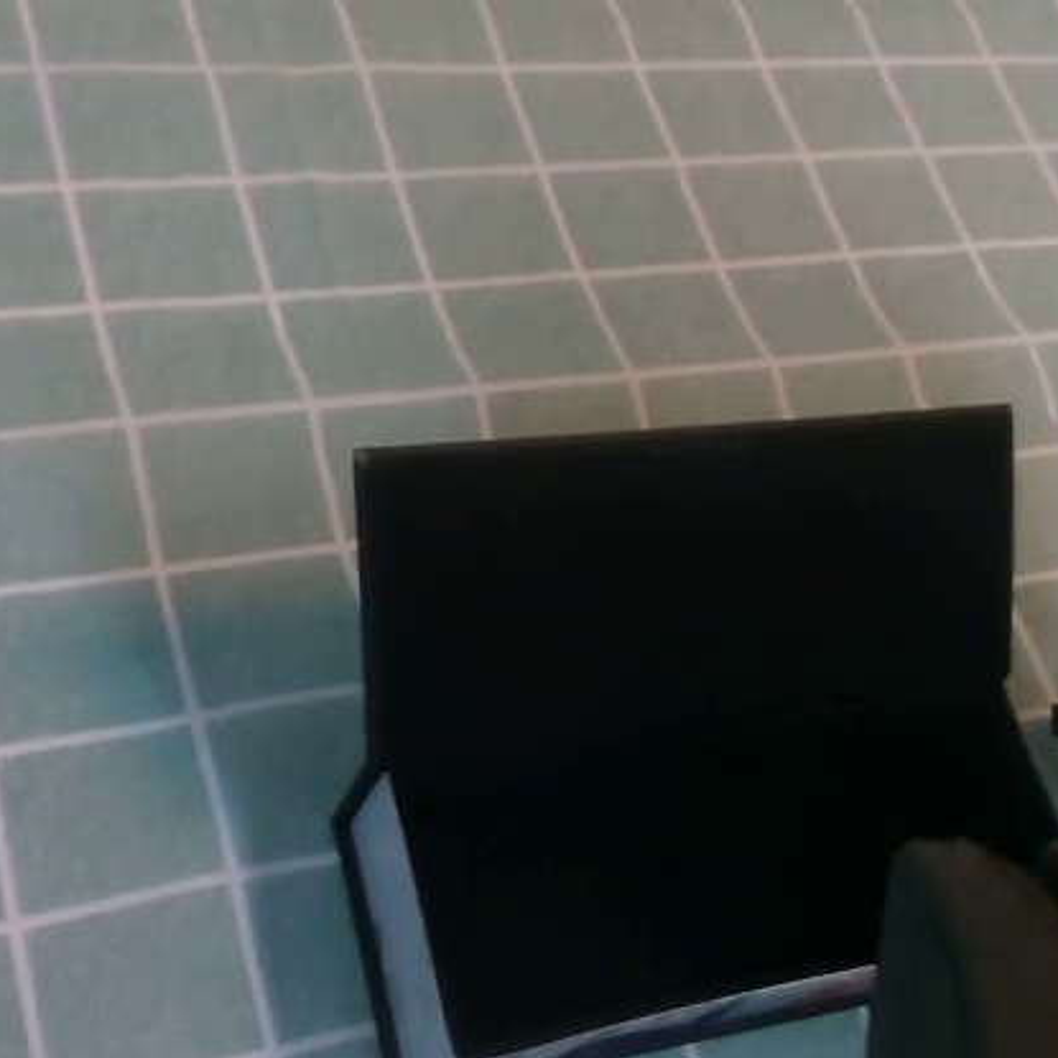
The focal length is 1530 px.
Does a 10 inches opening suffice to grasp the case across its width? Yes
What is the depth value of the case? 13.6 inches
